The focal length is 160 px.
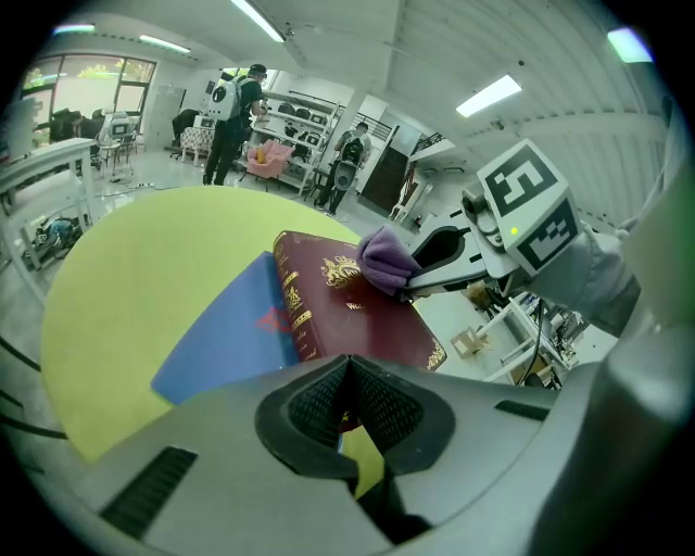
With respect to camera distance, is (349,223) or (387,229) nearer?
(387,229)

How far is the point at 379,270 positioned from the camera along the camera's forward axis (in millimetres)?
192

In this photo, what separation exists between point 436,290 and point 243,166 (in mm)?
4621

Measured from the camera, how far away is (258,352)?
126mm

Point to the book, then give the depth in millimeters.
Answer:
(358, 327), 153 millimeters

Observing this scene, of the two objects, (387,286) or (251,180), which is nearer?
(387,286)

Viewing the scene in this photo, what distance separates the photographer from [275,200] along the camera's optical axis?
420mm

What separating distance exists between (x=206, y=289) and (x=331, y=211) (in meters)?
3.245

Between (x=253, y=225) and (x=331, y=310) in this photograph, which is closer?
(x=331, y=310)

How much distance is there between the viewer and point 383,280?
0.192 meters

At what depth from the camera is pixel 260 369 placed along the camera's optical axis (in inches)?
4.80

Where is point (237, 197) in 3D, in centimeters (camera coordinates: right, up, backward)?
(-27.1, 19.4, -34.0)

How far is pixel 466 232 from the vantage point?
0.155 meters

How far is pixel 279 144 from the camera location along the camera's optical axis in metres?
2.726

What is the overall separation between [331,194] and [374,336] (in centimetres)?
337.3

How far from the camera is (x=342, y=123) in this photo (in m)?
2.839

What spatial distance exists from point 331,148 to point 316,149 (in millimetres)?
469

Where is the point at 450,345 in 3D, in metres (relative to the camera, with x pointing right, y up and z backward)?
(1.251, -0.857, -1.695)

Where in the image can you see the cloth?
(386, 260)
